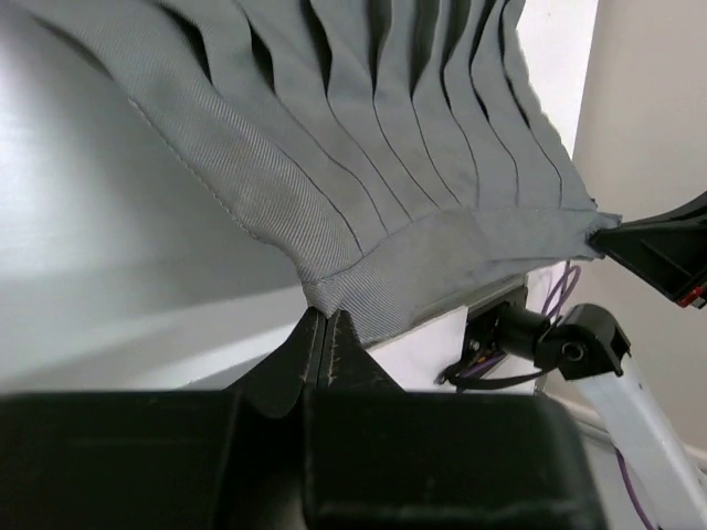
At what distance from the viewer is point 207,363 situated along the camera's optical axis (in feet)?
0.83

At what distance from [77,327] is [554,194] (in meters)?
0.35

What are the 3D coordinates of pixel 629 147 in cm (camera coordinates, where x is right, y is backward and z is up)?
(43.4, -65.6, 18.6)

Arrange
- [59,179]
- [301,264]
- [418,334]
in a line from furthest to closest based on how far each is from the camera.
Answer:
[418,334], [59,179], [301,264]

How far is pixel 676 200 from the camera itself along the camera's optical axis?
0.63 metres

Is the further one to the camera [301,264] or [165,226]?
[165,226]

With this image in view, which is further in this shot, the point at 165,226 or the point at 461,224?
the point at 461,224

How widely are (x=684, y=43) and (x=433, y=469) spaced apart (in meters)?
0.79

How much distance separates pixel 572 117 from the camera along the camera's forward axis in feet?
2.13

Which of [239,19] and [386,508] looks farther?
[239,19]

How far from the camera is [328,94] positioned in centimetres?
23.9

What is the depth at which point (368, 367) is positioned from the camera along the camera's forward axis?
0.09 m

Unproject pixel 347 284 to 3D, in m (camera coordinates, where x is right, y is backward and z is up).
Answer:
(0.001, -0.156, -0.005)

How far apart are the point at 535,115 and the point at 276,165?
0.30 m

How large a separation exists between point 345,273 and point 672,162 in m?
0.69

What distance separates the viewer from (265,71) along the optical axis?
21.0 centimetres

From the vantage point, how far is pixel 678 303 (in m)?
0.36

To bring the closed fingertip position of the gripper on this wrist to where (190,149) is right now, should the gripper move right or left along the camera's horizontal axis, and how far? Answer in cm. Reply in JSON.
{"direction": "left", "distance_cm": 5.3}

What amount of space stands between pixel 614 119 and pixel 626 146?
4.5 centimetres

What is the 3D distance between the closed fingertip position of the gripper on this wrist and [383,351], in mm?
252

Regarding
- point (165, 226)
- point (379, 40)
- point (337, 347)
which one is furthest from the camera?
point (379, 40)

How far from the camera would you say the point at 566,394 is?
790 mm

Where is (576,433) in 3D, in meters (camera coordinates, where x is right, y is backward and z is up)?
(0.018, -0.033, -0.013)

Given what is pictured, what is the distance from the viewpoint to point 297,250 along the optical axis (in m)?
0.15

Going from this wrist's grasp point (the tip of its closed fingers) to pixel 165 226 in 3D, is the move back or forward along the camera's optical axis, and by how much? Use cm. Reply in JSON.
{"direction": "forward", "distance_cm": 6.7}

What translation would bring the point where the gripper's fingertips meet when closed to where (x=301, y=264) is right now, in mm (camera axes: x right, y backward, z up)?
(-10, 3, 18)

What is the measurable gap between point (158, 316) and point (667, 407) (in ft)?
2.69
